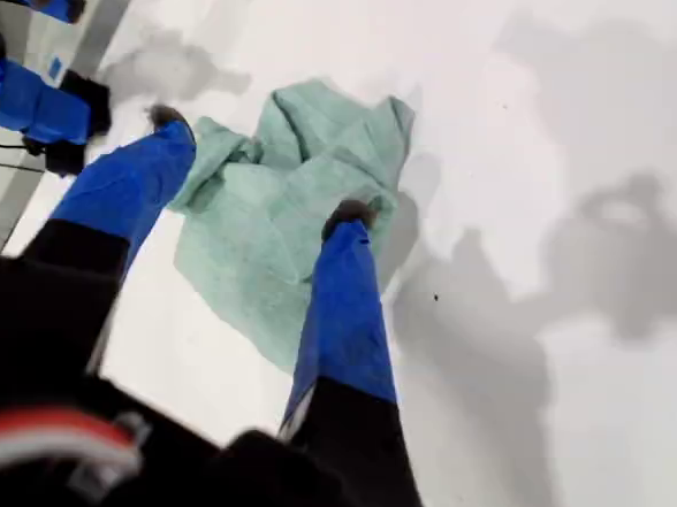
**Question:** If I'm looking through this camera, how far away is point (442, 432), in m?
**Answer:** 0.281 metres.

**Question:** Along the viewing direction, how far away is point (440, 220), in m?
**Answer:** 0.292 metres.

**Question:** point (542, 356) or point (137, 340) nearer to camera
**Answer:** Point (542, 356).

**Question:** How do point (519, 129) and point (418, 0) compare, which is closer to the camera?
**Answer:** Point (519, 129).

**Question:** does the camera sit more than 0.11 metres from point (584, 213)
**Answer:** Yes.

